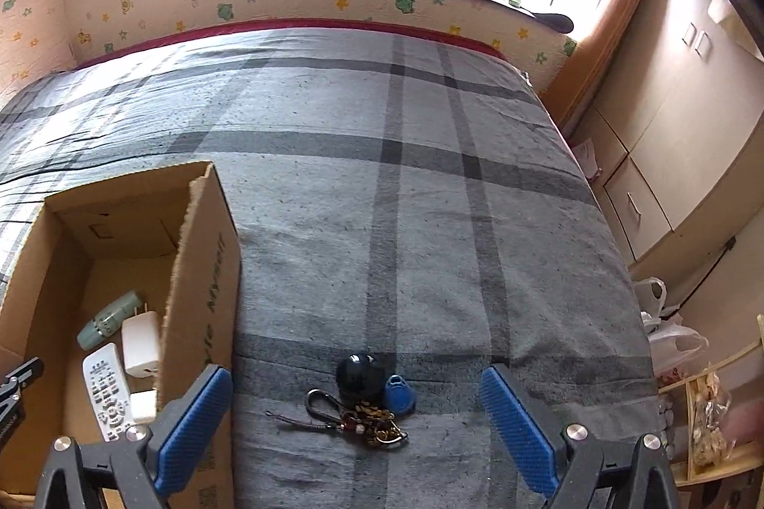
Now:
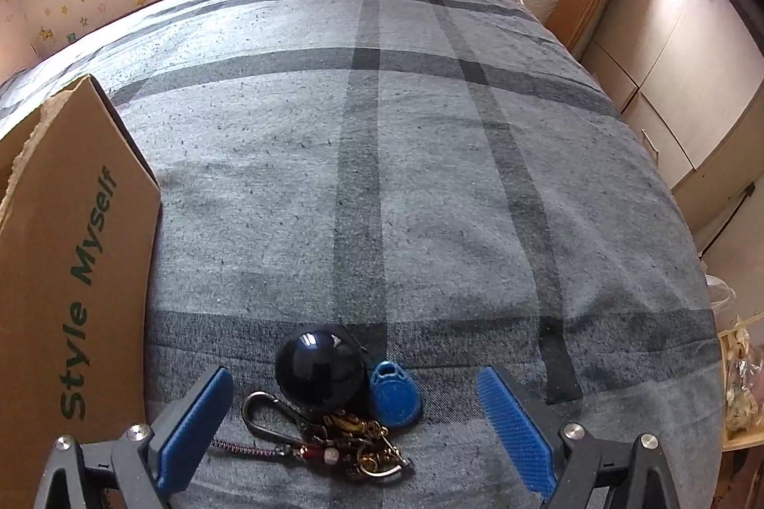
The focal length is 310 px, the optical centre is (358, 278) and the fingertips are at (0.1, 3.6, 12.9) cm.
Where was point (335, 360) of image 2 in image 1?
[369, 371]
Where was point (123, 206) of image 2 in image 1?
[227, 260]
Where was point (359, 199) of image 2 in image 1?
[383, 274]
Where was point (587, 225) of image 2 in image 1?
[536, 295]
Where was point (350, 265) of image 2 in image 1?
[376, 316]
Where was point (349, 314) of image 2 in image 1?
[374, 346]
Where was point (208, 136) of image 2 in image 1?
[274, 207]
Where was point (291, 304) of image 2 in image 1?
[339, 337]
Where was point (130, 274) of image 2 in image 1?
[229, 307]
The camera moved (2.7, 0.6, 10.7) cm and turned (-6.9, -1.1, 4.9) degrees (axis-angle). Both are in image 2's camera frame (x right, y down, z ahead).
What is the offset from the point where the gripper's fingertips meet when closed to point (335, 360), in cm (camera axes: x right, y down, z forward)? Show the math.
In image 1: (369, 371)
Lens distortion: small
Corrected for the turn = (369, 371) rotated by (6.9, 1.1, -4.9) degrees = (381, 330)
Parallax in x = 381 - 335 = 46 px
Pixels from centre = 381 - 358 = 23 px
Depth = (focal length × move right - pixels from centre × move ahead) / parallax = (310 × 2.7 - 23 × 10.7) / 46 = (837 - 246.1) / 46 = 590.9 / 46 = 12.8 cm
Right of the camera = (x - centre x) × depth / focal length = (335 - 358) × 12.8 / 310 = -0.9 cm
Down from the camera = (y - centre y) × depth / focal length = (360 - 278) × 12.8 / 310 = 3.4 cm
From the fingertips = (right, down, depth) - fingertips = (-0.9, 3.4, 12.8) - (0.1, 3.6, 12.9) = (-1.0, -0.2, -0.1) cm
Between the fingers? yes
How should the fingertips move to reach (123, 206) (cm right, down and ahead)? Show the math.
In image 1: (227, 260)
Lens distortion: too large to triangulate
Depth by eye ≈ 13.7 cm
Right of the camera ≈ -13.6 cm
Down from the camera ≈ -4.2 cm
From the fingertips = (right, down, depth) - fingertips = (-13.6, -4.2, 13.7) - (0.1, 3.6, 12.9) = (-13.7, -7.8, 0.8) cm
Between the fingers? no
